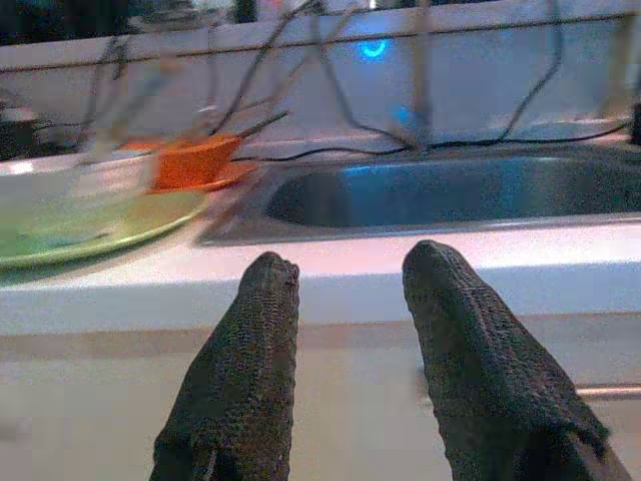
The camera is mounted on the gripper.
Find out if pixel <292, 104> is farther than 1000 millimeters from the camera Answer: Nope.
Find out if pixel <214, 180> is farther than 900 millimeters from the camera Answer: Nope.
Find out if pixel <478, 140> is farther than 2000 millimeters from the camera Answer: Nope.
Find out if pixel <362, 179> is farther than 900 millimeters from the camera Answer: Nope.
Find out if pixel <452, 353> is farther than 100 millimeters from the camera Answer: Nope.
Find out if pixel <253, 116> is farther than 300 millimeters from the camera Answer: Yep.
